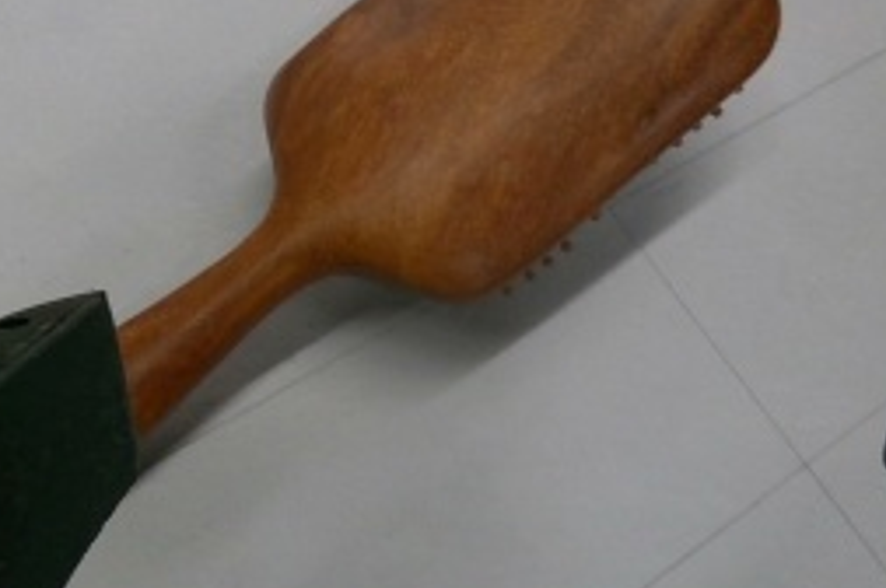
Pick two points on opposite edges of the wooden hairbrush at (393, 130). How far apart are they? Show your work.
Real size ≈ 7.9 cm
Edge pixels: (317, 35), (511, 278)
Apparent size = √((511 - 317)² + (278 - 35)²) = 311 px
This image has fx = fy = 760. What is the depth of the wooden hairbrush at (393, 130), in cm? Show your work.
Distance from the camera = focal length × real size / apparent size = 760 × 7.9 / 311 = 19.3 cm
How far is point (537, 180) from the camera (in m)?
0.177
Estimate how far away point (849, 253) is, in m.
0.231
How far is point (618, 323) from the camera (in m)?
0.214
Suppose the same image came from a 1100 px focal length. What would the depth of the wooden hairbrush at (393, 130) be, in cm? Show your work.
Distance from the camera = focal length × real size / apparent size = 1100 × 7.9 / 311 = 27.9 cm
